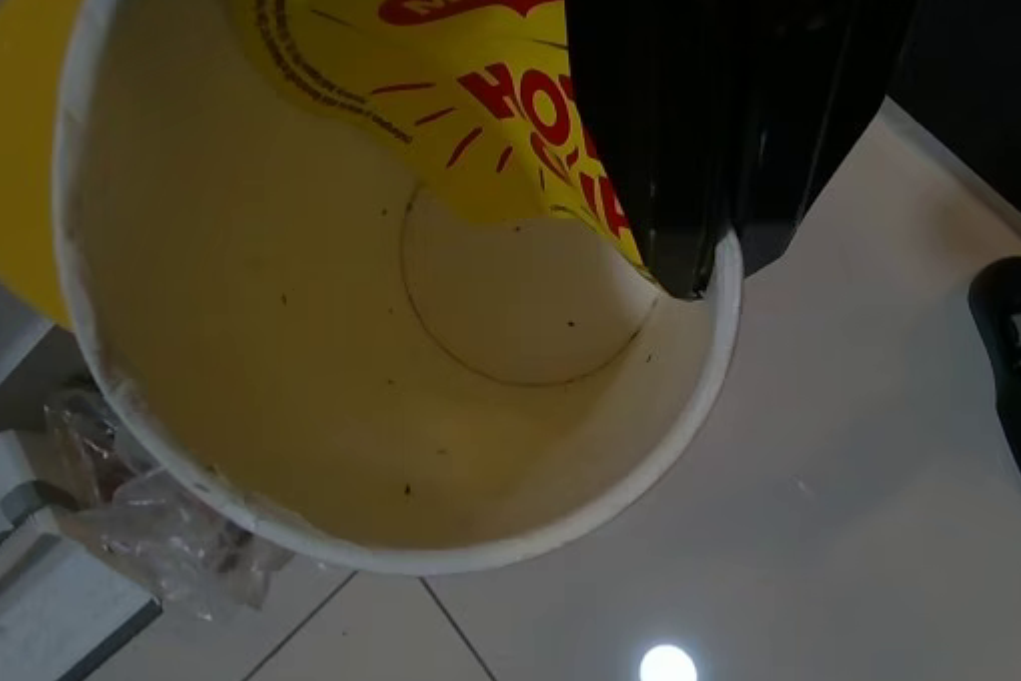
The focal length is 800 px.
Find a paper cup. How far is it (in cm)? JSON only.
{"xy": [399, 387], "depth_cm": 15.5}
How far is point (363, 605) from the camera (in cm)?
60.6
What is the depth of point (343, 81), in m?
0.120
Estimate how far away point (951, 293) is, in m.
0.557
